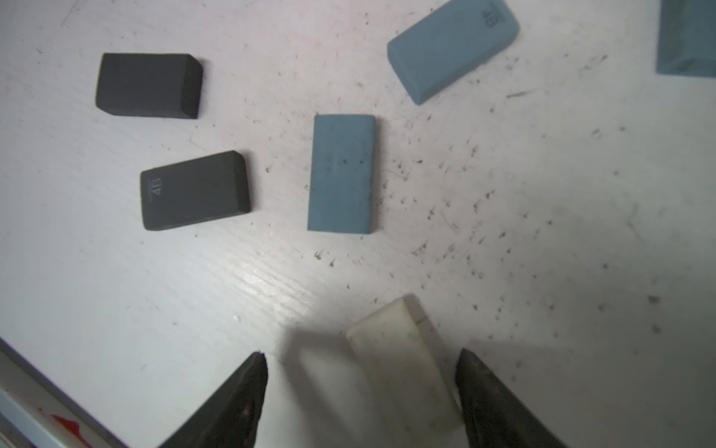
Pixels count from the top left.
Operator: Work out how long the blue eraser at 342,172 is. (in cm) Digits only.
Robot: 4.4
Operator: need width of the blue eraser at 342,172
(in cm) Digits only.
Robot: 2.5
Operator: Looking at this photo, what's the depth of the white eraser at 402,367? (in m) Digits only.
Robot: 0.095
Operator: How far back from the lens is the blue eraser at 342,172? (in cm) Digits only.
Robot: 9.8
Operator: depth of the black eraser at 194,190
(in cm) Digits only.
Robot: 10.5
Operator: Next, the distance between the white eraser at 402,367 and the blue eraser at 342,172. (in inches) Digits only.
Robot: 2.9
